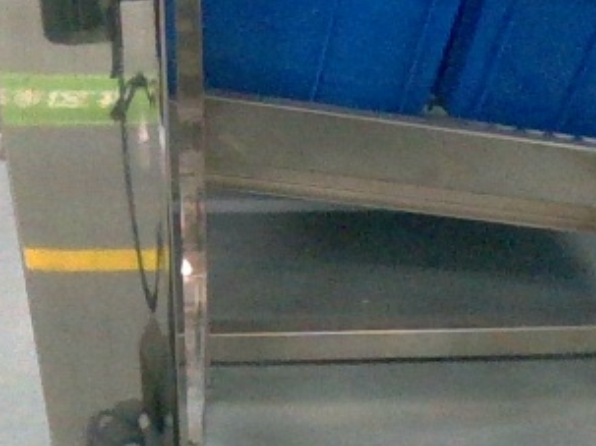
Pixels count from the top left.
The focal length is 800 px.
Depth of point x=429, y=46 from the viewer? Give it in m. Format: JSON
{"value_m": 0.866}
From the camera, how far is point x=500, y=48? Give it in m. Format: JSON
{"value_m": 0.883}
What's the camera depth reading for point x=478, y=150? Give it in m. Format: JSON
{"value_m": 0.876}
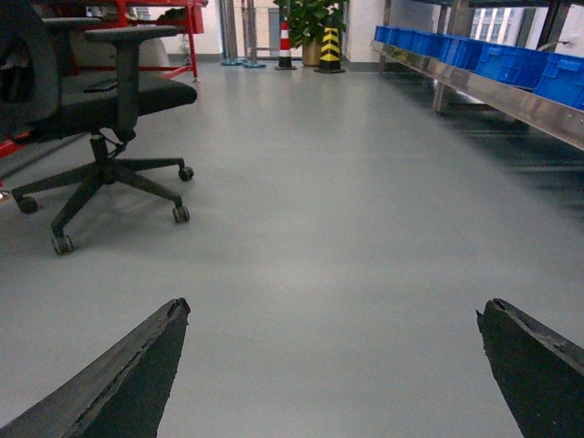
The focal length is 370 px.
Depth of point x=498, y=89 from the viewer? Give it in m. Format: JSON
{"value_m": 1.579}
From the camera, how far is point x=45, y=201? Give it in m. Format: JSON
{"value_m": 1.435}
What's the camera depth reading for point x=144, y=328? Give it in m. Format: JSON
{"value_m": 0.087}
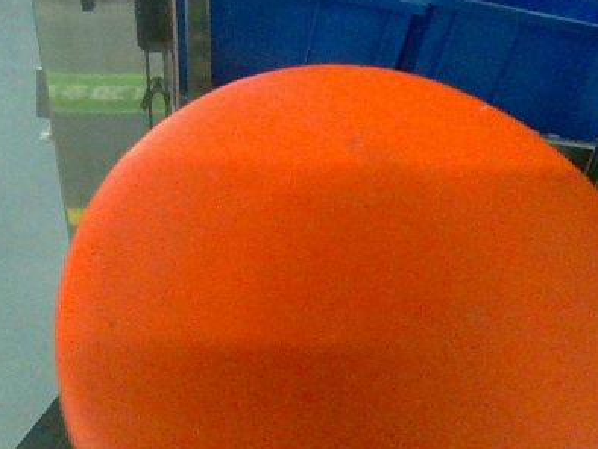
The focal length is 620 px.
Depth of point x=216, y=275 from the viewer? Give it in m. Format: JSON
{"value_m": 0.070}
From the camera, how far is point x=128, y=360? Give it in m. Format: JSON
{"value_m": 0.067}
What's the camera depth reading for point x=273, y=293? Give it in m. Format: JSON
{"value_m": 0.069}
